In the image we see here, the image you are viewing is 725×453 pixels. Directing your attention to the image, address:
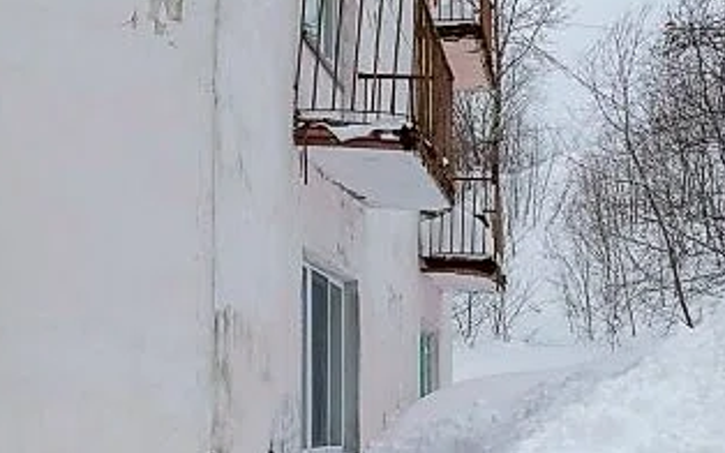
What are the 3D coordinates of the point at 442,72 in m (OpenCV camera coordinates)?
(0.57, -1.09, 9.77)

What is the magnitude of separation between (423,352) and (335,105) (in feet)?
26.0

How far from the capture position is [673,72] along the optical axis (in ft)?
70.4

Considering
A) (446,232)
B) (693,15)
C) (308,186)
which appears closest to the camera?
(308,186)

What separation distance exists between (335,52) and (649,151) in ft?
63.0

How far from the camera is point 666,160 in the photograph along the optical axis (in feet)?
83.1

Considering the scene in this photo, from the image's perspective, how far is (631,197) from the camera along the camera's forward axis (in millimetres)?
32689

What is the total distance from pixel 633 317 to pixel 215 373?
29781 millimetres

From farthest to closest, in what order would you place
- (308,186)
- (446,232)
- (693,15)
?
(693,15), (446,232), (308,186)

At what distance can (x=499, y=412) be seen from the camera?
11.6 m

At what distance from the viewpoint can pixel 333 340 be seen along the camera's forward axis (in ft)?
33.1

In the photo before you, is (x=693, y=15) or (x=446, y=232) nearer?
(x=446, y=232)

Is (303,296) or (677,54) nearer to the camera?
(303,296)

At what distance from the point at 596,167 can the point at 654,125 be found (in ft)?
42.5

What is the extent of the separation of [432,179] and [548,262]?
102ft

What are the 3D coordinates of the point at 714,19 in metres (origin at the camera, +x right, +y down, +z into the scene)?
(5.07, -2.99, 19.46)

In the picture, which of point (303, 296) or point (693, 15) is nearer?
point (303, 296)

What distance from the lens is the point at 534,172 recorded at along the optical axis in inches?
1719

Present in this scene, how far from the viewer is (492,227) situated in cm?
1635

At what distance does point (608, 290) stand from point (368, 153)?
2765cm

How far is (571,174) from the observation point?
43.0 meters

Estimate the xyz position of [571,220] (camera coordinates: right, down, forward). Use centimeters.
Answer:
(610, -17, 3985)

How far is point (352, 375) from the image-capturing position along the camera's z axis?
1059cm
